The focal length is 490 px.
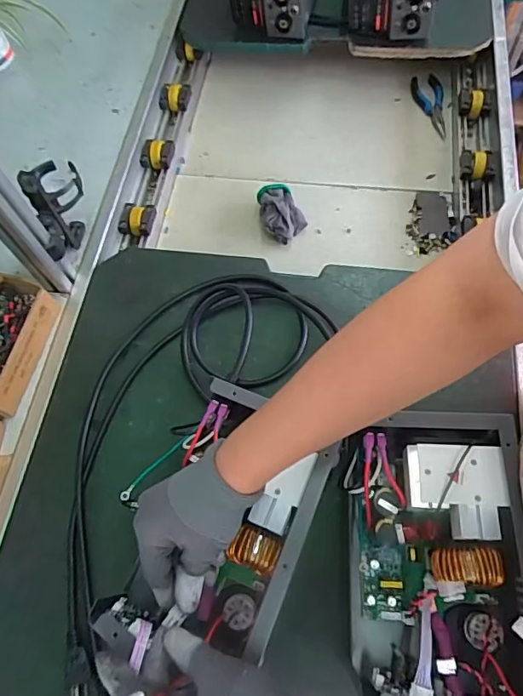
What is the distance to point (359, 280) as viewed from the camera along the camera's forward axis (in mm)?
685

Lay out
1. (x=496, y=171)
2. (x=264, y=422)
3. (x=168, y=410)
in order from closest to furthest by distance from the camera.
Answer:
(x=264, y=422), (x=168, y=410), (x=496, y=171)

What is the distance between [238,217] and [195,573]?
0.618 metres

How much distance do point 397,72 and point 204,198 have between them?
1.524 ft

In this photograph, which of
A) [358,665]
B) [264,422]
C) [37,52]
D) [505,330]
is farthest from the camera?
[37,52]

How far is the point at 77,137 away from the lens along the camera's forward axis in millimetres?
868

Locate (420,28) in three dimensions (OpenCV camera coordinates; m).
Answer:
(0.281, -0.566, 0.860)

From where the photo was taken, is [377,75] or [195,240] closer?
[195,240]

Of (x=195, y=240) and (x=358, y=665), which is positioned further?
(x=195, y=240)

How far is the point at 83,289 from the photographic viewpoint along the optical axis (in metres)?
0.736

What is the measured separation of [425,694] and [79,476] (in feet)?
1.404

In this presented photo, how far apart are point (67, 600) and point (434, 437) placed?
0.434 m

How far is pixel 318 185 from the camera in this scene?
872 mm

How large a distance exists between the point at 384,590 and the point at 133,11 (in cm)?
110.5

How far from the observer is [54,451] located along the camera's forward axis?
2.018ft

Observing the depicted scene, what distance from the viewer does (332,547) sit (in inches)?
22.29

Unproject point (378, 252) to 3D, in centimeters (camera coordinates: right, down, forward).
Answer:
(19.5, -16.0, 81.0)

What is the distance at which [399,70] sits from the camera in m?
0.951

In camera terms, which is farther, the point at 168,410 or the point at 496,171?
the point at 496,171

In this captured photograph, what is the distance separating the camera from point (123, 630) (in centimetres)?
39.5

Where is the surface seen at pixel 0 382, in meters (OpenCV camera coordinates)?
(-0.329, 0.043, 0.613)

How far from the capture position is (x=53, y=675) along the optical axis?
1.704ft

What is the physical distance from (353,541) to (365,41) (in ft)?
2.809
